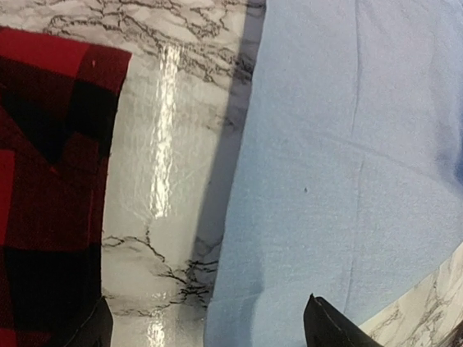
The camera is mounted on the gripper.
(1) how far should the hand go to the side and up or down to be in front of the cloth at (28, 101)
Solution: 2.7 inches to the left, 2.9 inches up
(2) Along the direction of approach, how far does the cloth at (28, 101) lie ahead of the tips?
Solution: 1.2 inches
